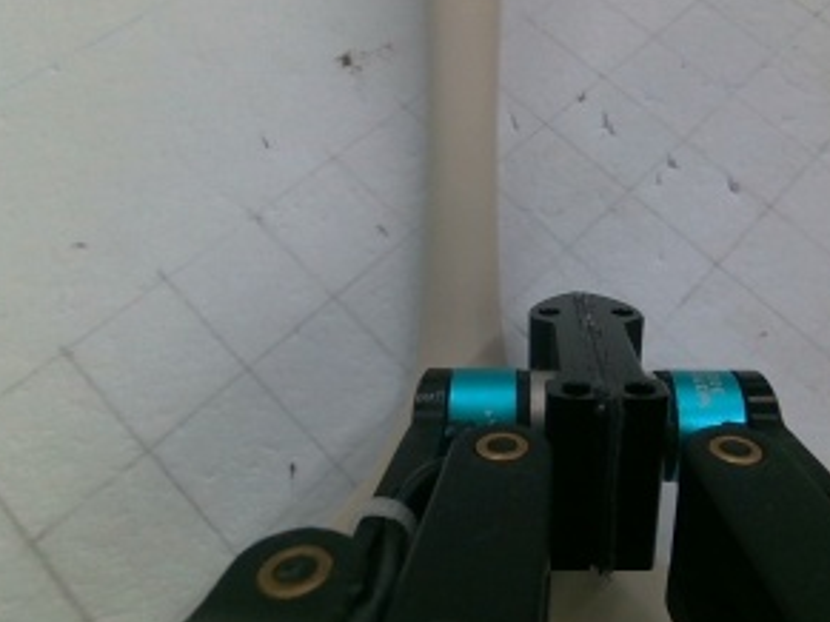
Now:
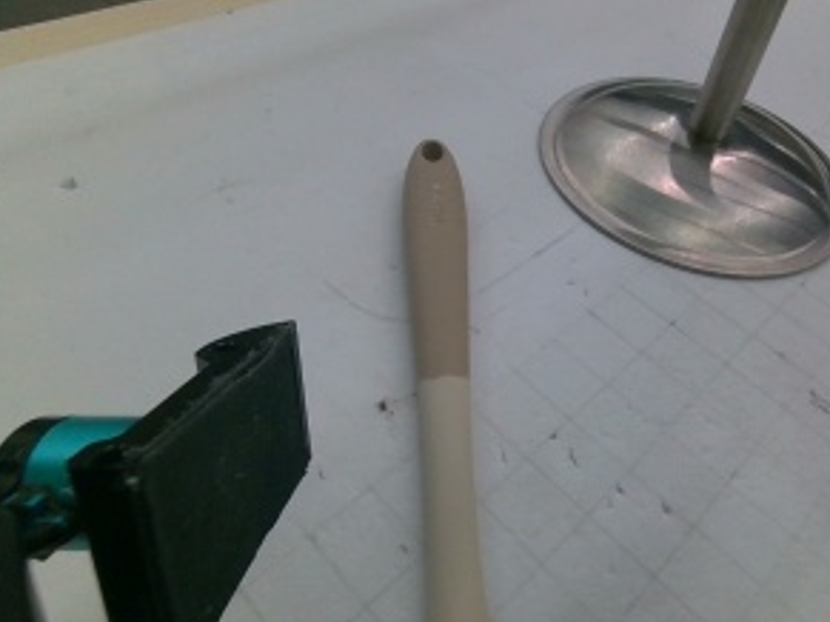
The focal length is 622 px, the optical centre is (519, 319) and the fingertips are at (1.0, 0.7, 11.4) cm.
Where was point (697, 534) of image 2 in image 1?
[774, 216]
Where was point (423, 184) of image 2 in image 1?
out of view
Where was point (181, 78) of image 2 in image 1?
out of view
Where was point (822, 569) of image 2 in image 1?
out of view
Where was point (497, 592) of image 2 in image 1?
[509, 280]
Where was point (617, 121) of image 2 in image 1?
out of view
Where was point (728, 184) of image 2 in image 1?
out of view
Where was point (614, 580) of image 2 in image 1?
[664, 268]
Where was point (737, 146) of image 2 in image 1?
out of view
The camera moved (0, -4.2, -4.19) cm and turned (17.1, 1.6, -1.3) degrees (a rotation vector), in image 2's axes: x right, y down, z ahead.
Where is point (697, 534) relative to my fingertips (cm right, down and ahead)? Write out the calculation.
In image 1: (774, 216)
Lens distortion: small
With the camera's turn undone = (774, 216) rotated by (-17.1, -1.6, 1.3) degrees = (753, 409)
Parallax in y = 409 − 534 = -125 px
Pixels from centre = 409 − 319 = 90 px
Depth = (focal length × move down − pixels from centre × move ahead) ÷ parallax = (622 × (-4.2) − 90 × (-4.19)) ÷ (-125) = (-2612.4 − (-377.1)) ÷ (-125) = -2235.3 ÷ (-125) = 17.9 cm
Right of the camera = (x − centre x) × depth ÷ focal length = (697 − 519) × 17.9 ÷ 622 = 5.1 cm
Down from the camera = (y − centre y) × depth ÷ focal length = (534 − 319) × 17.9 ÷ 622 = 6.2 cm
From the fingertips = (right, down, depth) − fingertips = (5.1, 6.2, 17.9) − (1.0, 0.7, 11.4) = (4.1, 5.5, 6.5) cm
Between the fingers? no
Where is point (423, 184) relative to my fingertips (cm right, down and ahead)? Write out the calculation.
In image 1: out of view, so can't triangulate
Estimated depth ≈ 24.1 cm
Right of the camera = (x − centre x) × depth ÷ focal length = (423 − 519) × 24.1 ÷ 622 = -3.7 cm
Down from the camera = (y − centre y) × depth ÷ focal length = (184 − 319) × 24.1 ÷ 622 = -5.2 cm
From the fingertips = (right, down, depth) − fingertips = (-3.7, -5.2, 24.1) − (1.0, 0.7, 11.4) = (-4.7, -5.9, 12.7) cm
Between the fingers? no
